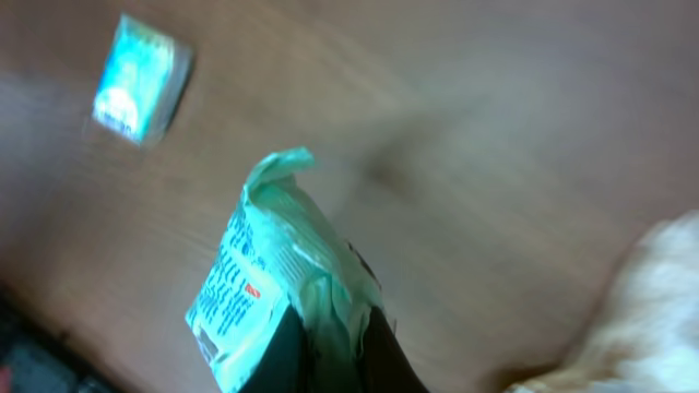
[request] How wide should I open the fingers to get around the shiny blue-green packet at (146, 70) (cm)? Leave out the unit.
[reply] 6.0
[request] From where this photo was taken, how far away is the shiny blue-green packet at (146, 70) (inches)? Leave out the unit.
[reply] 10.7
